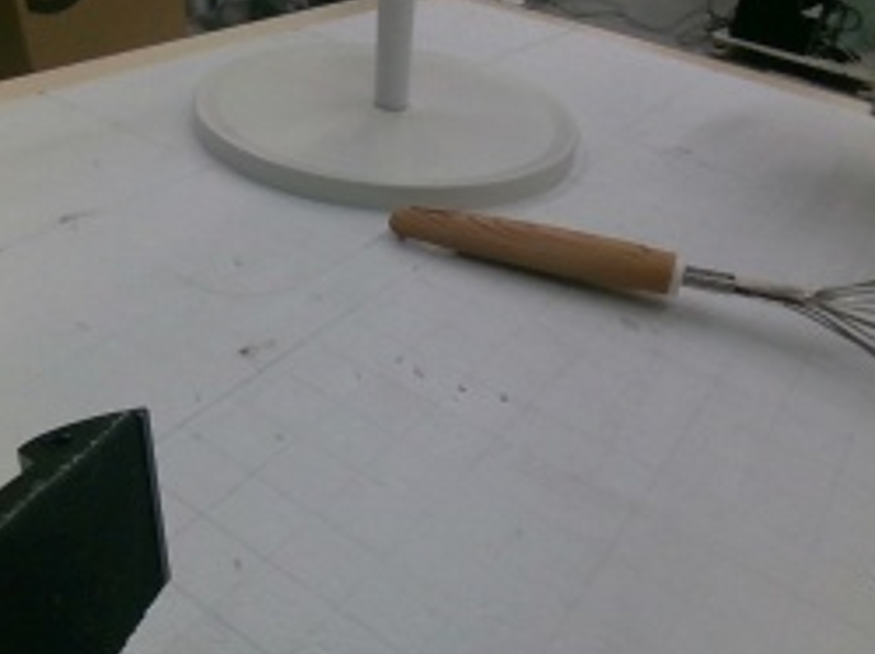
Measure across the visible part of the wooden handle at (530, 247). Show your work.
Actual span ≈ 12.2 cm
Endpoints: (394, 220), (675, 276)
Apparent span = √((675 - 394)² + (276 - 220)²) = 287 px
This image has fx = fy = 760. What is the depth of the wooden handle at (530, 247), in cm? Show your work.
Distance = focal length · actual span / apparent span = 760 · 12.2 / 287 = 32.3 cm
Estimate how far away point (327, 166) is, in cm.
35.7
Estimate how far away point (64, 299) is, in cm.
27.4
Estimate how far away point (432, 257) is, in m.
0.330
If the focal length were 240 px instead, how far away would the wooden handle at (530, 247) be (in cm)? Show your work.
Distance = focal length · actual span / apparent span = 240 · 12.2 / 287 = 10.2 cm
